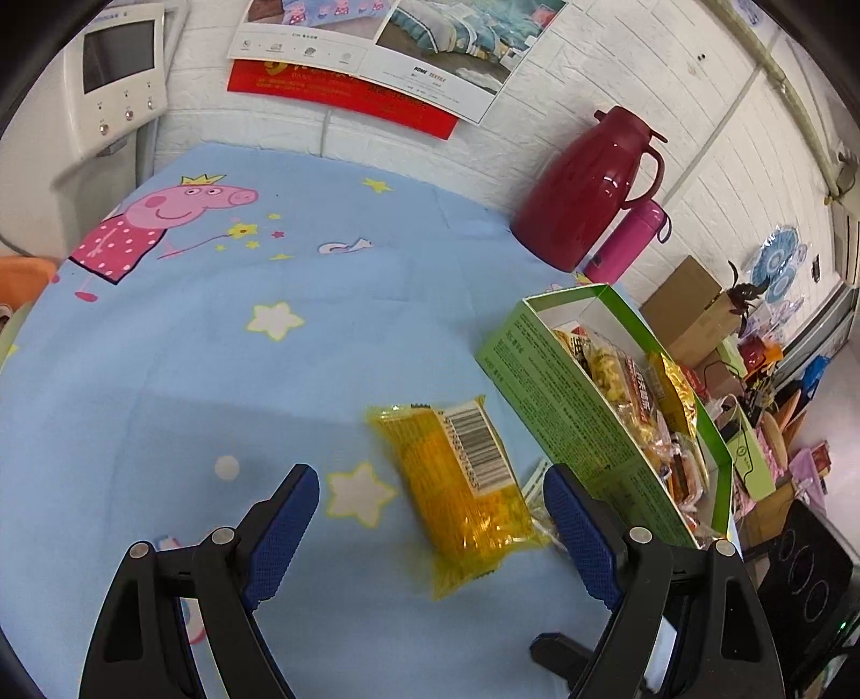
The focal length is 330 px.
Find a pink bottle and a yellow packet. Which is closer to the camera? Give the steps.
Pink bottle: at (637, 229), depth ~ 44.1 cm
Yellow packet: at (452, 462), depth ~ 15.7 cm
Comparison: 15.7 < 44.1
Closer: yellow packet
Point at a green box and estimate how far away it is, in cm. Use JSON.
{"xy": [553, 397], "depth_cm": 22.3}
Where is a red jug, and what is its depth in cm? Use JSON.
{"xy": [578, 197], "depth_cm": 41.2}
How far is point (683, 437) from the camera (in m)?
0.242
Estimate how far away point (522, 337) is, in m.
0.229
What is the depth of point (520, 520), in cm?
14.8
